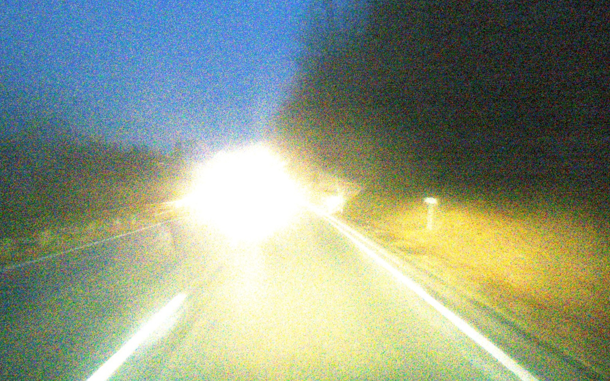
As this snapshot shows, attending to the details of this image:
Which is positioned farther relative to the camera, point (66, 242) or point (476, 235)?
point (66, 242)

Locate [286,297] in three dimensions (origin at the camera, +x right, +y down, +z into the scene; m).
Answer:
(-0.25, 1.40, 8.09)

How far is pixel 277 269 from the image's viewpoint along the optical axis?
10780mm

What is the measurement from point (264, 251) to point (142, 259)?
2.86 m

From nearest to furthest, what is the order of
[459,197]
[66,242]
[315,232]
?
[66,242]
[459,197]
[315,232]

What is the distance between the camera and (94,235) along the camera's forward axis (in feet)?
54.5

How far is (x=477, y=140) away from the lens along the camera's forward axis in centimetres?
2395

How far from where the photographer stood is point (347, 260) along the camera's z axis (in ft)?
40.3

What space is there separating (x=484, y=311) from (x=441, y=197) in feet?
41.0

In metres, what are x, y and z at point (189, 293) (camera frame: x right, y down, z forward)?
(-1.59, 1.35, 8.12)

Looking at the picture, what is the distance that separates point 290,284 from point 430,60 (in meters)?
17.0

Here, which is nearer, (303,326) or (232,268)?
(303,326)

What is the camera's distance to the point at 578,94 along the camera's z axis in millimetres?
14643

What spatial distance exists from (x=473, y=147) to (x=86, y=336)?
17.9 meters

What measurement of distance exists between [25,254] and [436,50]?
15833 mm

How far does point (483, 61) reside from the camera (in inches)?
775

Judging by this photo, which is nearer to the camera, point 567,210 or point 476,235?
point 567,210

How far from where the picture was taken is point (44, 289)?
28.1ft

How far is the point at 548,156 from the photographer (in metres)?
18.3

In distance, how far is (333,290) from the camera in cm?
867

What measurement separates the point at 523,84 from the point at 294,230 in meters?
9.25

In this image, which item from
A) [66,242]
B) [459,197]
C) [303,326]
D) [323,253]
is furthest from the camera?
[459,197]

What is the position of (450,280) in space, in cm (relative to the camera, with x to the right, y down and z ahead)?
(229, 136, 927)
